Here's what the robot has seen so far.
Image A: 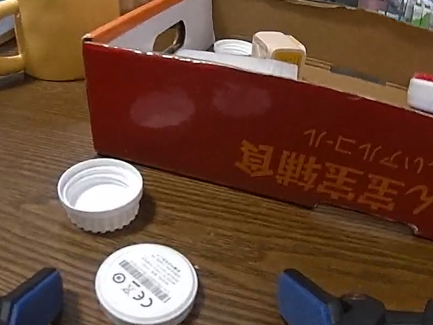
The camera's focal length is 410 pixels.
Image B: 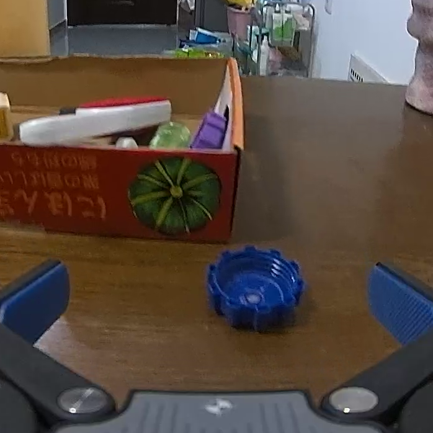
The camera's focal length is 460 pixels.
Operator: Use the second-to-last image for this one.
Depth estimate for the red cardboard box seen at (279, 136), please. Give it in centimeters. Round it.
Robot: 18 centimetres
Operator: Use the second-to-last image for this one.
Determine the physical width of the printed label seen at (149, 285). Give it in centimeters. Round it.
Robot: 3 centimetres
